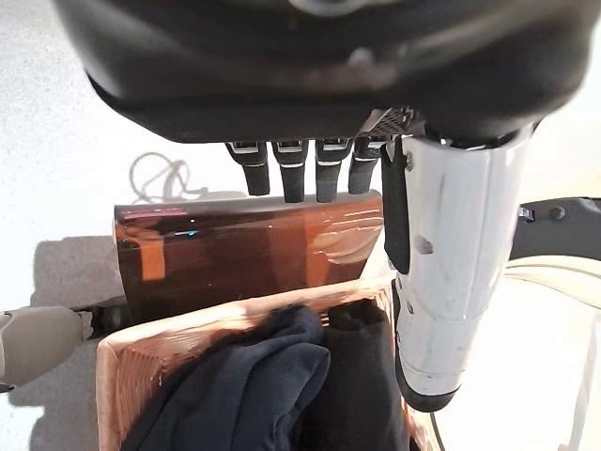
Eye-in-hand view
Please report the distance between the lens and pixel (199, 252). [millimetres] 251 millimeters
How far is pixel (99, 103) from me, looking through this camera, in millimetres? 452 millimeters
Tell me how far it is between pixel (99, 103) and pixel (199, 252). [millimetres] 365 millimeters
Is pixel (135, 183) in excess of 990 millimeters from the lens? no
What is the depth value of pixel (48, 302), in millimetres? 401 millimeters
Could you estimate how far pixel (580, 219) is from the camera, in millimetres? 245 millimeters
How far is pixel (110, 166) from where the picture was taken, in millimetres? 446 millimeters
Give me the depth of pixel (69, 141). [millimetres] 430 millimeters
